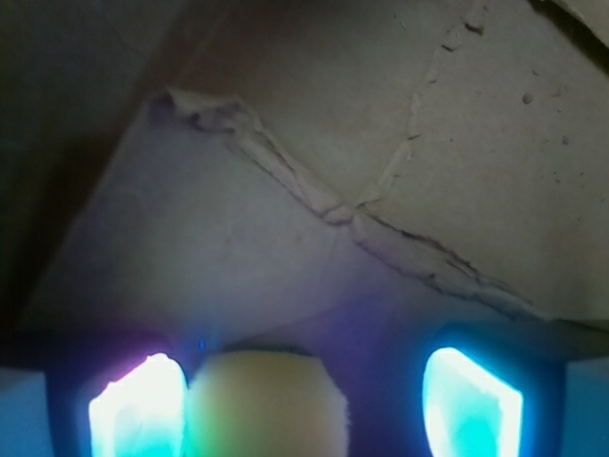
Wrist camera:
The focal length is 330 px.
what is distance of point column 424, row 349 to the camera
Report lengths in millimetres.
Roughly 96 millimetres.

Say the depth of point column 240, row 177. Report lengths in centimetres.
Around 9.7 centimetres.

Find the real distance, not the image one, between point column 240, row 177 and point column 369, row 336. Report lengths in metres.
roughly 0.060 metres

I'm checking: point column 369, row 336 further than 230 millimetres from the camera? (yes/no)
no

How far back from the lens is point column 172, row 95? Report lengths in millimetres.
Around 98 millimetres.

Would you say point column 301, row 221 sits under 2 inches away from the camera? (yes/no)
no

